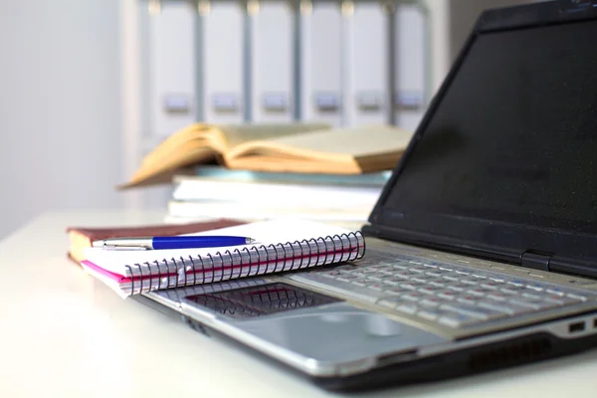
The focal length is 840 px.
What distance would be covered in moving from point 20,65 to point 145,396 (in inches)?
94.6

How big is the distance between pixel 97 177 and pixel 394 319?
231 centimetres

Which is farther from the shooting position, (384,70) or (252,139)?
(384,70)

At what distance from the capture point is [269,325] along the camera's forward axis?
390mm

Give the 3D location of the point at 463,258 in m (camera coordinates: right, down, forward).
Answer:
(0.11, 0.04, 0.57)

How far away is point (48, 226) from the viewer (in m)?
1.04

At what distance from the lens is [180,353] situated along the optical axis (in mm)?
427

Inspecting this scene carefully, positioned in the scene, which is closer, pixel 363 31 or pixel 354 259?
pixel 354 259

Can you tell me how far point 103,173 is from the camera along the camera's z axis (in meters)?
2.60

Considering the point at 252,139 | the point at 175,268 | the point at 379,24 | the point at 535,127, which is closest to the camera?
the point at 175,268

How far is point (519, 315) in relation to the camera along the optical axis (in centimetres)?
38

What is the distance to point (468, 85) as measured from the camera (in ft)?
2.27

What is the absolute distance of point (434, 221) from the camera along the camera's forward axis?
64cm

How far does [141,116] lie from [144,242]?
1.67m

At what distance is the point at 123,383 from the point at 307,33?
71.5 inches

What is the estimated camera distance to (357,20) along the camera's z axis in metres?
2.13

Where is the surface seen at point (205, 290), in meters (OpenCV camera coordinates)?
(-0.05, 0.05, 0.49)

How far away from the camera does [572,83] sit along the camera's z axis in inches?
23.2

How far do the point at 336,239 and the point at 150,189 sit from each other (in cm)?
179

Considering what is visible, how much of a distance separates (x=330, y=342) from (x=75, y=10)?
94.6 inches

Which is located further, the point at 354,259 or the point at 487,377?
the point at 354,259

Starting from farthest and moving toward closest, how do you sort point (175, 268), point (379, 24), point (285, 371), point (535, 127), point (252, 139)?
point (379, 24)
point (252, 139)
point (535, 127)
point (175, 268)
point (285, 371)

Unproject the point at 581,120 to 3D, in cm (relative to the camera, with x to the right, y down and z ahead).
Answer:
(19, -5, 56)
